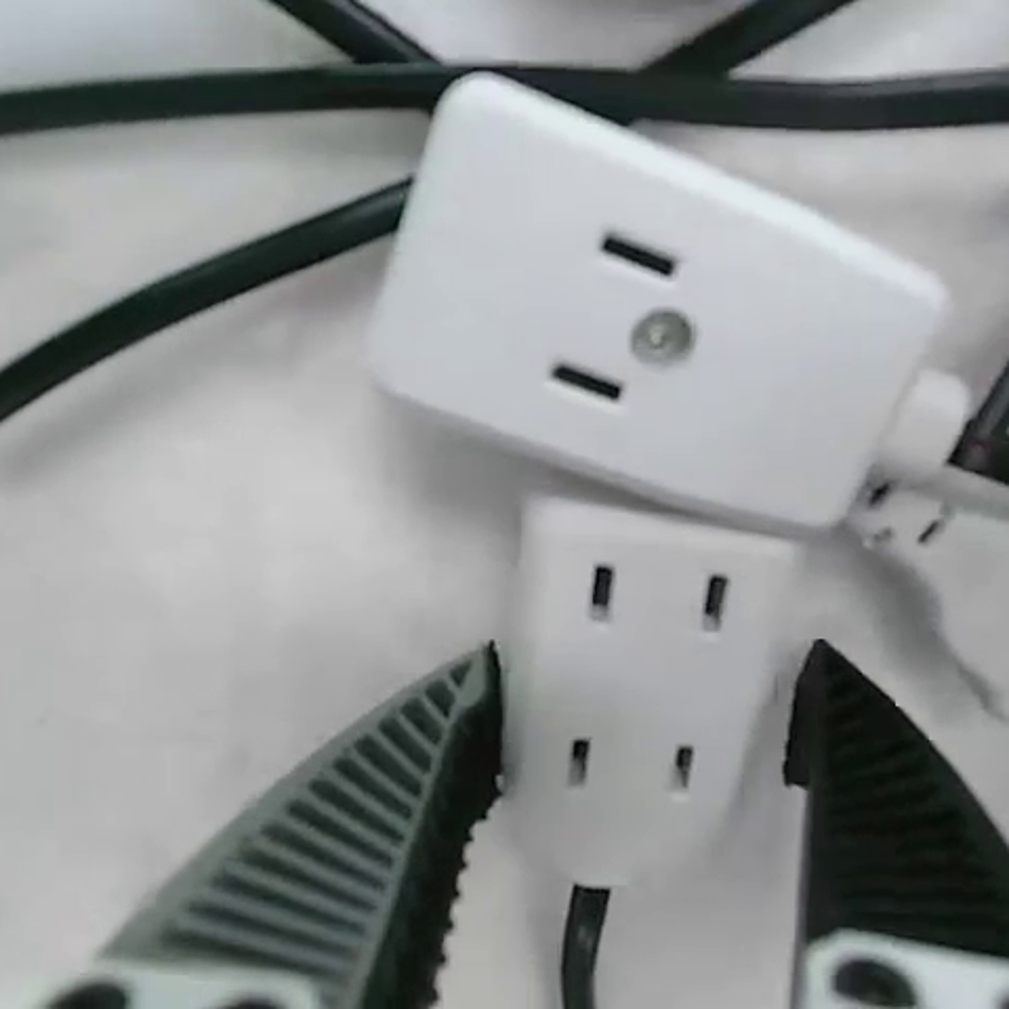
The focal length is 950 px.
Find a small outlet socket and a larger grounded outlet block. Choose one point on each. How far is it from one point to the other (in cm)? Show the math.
Small outlet socket: at (637, 610), depth ~ 10.2 cm
Larger grounded outlet block: at (656, 339), depth ~ 8.8 cm
Difference across the image ~ 2.7 cm
Depth difference = 10.2 - 8.8 = 1.4 cm
Distance = sqrt(difference across the image**2 + depth difference**2) = sqrt(2.7**2 + 1.4**2) = 3.0 cm
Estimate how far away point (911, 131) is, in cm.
9.3
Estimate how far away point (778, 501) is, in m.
0.09
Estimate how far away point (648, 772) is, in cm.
11.0
